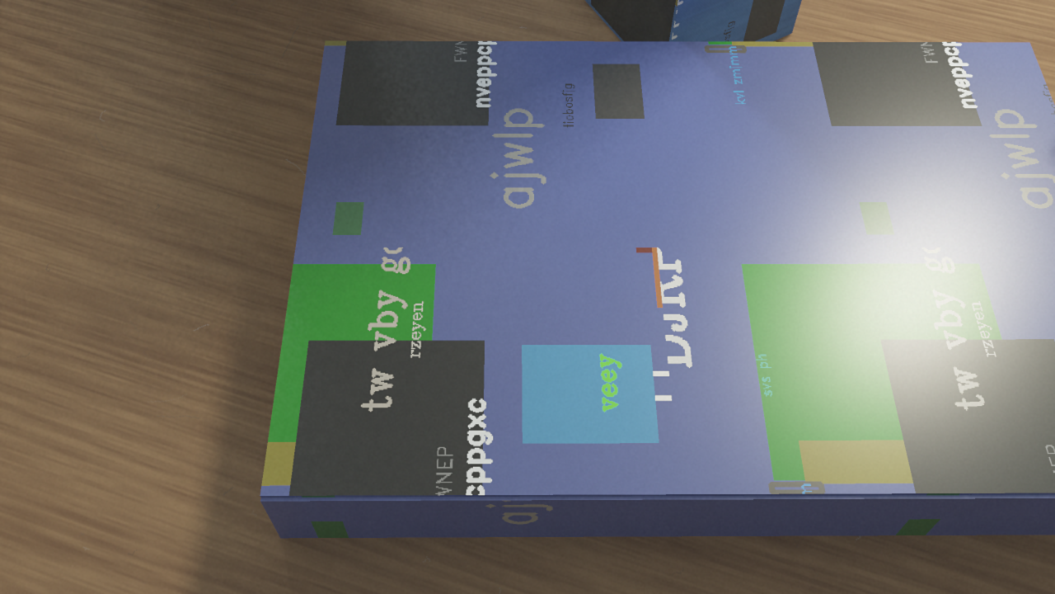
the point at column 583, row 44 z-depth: 34.6 centimeters
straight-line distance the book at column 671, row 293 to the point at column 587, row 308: 2.5 centimeters
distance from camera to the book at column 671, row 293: 29.1 centimeters
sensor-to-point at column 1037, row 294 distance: 29.2 centimeters
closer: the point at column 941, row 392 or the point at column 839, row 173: The point at column 941, row 392
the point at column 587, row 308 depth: 28.8 centimeters
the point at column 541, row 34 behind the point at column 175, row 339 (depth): 7.5 centimeters
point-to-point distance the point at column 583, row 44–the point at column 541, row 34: 4.6 centimeters
